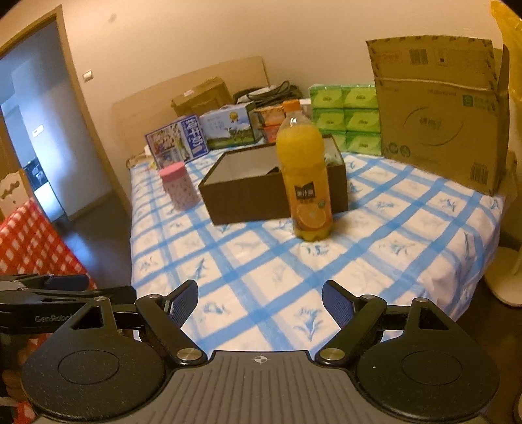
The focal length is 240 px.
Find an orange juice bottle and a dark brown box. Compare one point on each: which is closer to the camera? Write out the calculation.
Orange juice bottle: at (299, 144), depth ≈ 39.6 cm
Dark brown box: at (256, 196), depth ≈ 55.5 cm
Comparison: 39.6 < 55.5
Closer: orange juice bottle
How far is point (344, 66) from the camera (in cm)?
120.6
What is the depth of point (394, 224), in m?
0.47
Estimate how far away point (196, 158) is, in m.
1.21
